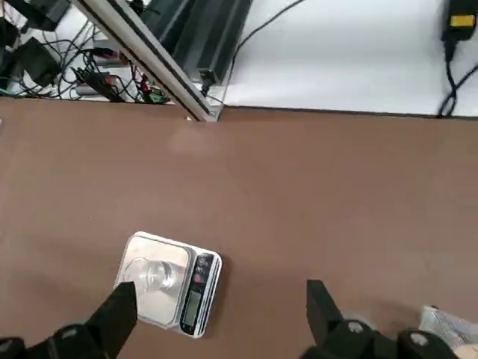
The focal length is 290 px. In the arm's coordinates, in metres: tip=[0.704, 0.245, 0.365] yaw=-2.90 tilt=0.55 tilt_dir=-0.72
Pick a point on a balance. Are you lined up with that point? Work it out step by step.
Balance: pixel (196, 295)
Spot straight below the gripper: (307, 278)
Error right in the picture ≈ -0.194 m
Error up in the picture ≈ -0.027 m
Picture right, in the arm's axes = (cos(yaw), sin(yaw)) = (cos(-2.90), sin(-2.90)) = (-0.971, -0.239)
Picture up, in the arm's axes = (-sin(yaw), cos(yaw)) = (0.239, -0.971)
Move = error right * picture right + error up * picture up = -0.194 * (-0.971, -0.239) + (-0.027) * (0.239, -0.971) = (0.182, 0.073) m
Goal = tip + move = (0.704, 0.245) + (0.182, 0.073) = (0.886, 0.318) m
Distance to move = sqrt(0.182^2 + 0.073^2) = 0.196 m
Lined up (within 0.02 m)? 0.196 >= 0.02, so no
